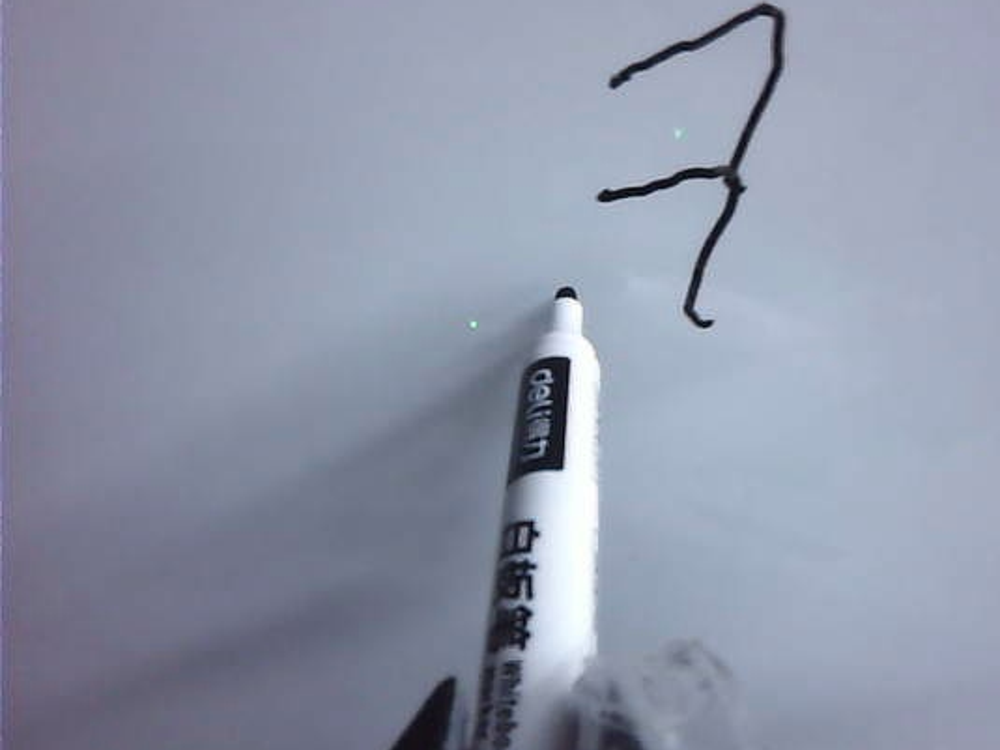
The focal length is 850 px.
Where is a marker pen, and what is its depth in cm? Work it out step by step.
Position in the image: (542, 595)
Edge pixels: (498, 548), (594, 561)
Apparent size = sqrt((594 - 498)**2 + (561 - 548)**2) = 97 px
Actual size ~ 1.3 cm
Depth = focal length * actual size / apparent size = 850 * 1.3 / 97 = 11.4 cm
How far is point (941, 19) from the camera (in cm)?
14.1
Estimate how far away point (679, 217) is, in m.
0.168
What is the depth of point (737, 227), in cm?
16.4
